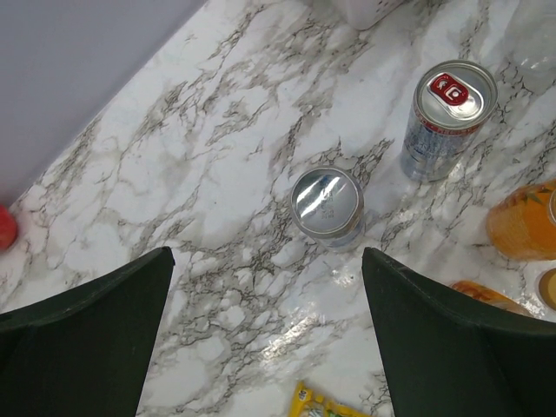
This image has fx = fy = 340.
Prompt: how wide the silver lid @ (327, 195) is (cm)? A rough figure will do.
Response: 5

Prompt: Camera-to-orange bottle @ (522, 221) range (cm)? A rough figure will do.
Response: 25

